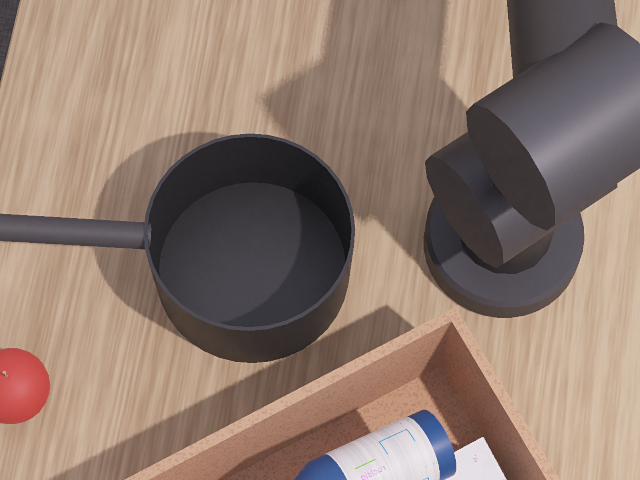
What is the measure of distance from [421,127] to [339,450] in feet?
1.19

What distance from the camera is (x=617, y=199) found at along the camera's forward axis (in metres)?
1.60

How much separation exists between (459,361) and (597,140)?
0.972 feet

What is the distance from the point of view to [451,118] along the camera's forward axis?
162.7cm

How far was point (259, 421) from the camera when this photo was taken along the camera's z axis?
55.30 inches

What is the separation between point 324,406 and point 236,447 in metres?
0.08

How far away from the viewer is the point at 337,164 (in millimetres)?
1611

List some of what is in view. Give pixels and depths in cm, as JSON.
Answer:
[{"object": "pot", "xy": [234, 245], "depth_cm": 157.9}]

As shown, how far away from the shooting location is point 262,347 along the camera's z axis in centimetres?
150.5

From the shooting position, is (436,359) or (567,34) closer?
(567,34)

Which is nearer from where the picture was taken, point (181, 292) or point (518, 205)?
point (518, 205)

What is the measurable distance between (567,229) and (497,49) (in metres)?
0.20

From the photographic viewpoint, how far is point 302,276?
1.57 m

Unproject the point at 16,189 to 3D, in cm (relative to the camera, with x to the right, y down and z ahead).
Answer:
(-26.2, -4.4, 160.0)

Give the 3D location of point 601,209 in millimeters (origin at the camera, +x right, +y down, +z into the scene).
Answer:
(243, -26, 1597)

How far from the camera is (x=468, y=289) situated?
1.53 meters

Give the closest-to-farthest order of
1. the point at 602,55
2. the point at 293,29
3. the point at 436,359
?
the point at 602,55 → the point at 436,359 → the point at 293,29

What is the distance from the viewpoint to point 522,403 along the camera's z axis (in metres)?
1.53
